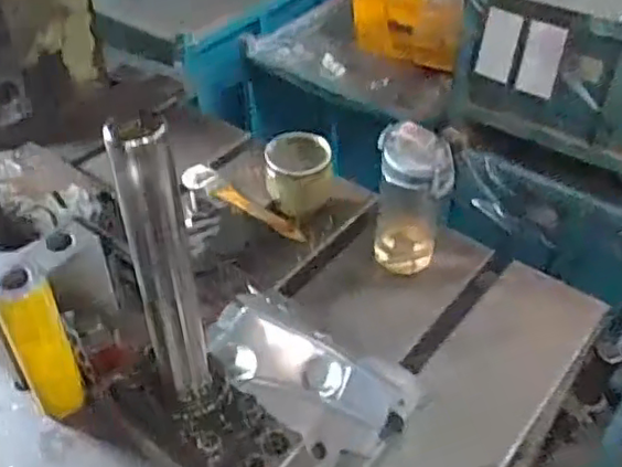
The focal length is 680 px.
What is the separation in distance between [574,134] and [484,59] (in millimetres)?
265

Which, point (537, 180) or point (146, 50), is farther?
point (146, 50)

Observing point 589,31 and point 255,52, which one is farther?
point 255,52

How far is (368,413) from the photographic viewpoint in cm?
62.5

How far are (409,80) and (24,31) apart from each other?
1.325 m

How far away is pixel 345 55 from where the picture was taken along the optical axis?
2.256m

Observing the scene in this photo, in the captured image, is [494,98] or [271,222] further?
[494,98]

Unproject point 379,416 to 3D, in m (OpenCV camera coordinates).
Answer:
(0.060, 0.162, 0.621)

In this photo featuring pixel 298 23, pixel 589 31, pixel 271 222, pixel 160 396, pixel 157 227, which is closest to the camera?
pixel 157 227

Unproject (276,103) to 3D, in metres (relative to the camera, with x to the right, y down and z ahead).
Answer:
(-0.113, -0.421, 2.189)

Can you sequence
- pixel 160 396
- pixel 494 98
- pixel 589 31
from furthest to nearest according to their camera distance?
pixel 494 98 > pixel 589 31 > pixel 160 396

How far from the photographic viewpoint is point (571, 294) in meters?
0.806

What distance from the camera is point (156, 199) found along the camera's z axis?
343 mm

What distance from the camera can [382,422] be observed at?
0.618m

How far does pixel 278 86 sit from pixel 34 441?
1766mm

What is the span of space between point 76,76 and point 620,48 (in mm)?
1068

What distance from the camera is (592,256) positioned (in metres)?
1.757

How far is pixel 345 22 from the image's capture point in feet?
7.314

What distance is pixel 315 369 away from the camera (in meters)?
0.662

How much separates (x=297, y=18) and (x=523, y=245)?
1157mm

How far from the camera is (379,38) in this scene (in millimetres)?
2111

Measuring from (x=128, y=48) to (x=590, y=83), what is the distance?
1382 millimetres

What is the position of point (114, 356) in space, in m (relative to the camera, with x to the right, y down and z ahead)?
(-0.159, 0.099, 0.541)
